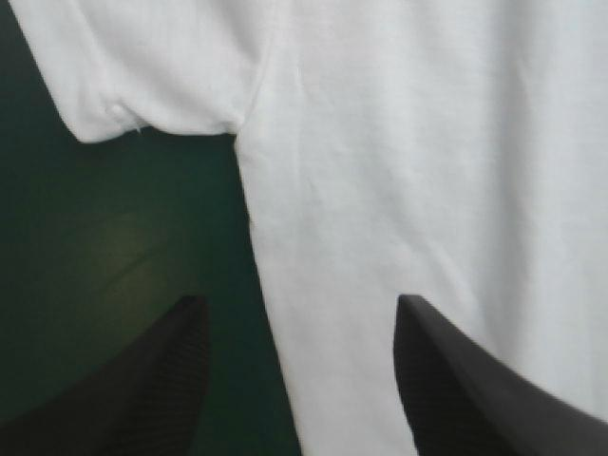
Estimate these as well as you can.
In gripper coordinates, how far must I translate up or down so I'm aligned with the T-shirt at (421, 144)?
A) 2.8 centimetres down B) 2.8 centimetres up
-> B
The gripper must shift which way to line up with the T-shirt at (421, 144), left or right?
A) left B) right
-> B
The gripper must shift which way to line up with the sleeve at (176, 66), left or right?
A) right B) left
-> B
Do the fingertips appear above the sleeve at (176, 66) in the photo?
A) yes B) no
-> B
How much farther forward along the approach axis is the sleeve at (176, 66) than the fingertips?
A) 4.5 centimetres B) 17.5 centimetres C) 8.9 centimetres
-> C
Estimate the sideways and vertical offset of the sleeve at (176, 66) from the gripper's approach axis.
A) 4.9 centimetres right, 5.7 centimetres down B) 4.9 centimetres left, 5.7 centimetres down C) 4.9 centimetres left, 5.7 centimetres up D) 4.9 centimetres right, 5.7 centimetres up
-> C
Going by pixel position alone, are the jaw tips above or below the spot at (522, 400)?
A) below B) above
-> B
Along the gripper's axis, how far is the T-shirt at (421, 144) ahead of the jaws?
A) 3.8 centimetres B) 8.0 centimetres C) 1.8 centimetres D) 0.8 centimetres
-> B
